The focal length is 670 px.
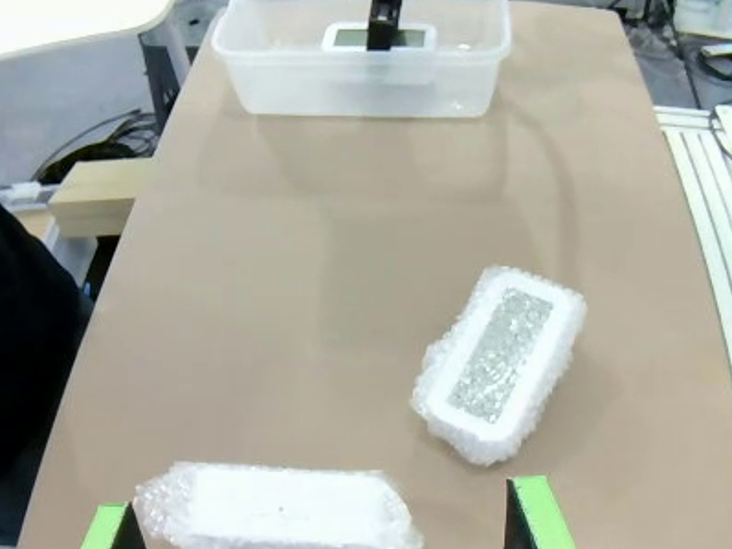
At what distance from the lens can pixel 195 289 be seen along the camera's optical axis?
0.620 m

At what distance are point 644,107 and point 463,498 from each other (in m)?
0.540

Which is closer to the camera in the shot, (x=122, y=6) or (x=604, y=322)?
(x=604, y=322)

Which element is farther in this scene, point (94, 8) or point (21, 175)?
point (21, 175)

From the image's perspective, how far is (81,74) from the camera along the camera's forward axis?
2483 millimetres

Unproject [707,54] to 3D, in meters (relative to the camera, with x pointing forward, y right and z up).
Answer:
(2.235, 1.309, 0.852)

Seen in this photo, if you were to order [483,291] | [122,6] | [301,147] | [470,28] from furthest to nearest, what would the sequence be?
1. [122,6]
2. [470,28]
3. [301,147]
4. [483,291]

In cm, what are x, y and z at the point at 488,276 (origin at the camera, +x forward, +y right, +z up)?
(53.1, 9.9, -0.1)

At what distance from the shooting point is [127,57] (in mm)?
2513

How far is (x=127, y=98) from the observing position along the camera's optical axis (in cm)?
233.3

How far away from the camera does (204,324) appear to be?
1.949 ft

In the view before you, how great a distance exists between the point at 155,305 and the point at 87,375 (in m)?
0.093

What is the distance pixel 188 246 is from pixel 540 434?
382 millimetres

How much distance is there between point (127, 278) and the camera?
63.4 cm

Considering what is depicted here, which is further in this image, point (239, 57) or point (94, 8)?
point (94, 8)

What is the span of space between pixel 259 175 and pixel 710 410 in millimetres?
508

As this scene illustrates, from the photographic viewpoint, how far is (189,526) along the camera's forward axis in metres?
0.400

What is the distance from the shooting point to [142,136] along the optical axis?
2186 mm

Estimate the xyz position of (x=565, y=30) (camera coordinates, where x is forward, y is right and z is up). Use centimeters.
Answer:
(86.7, 28.2, 34.2)

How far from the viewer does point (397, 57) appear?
67.0 cm

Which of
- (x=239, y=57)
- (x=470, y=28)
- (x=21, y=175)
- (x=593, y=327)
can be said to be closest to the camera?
(x=593, y=327)

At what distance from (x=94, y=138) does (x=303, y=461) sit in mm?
2025

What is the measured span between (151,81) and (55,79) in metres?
0.974
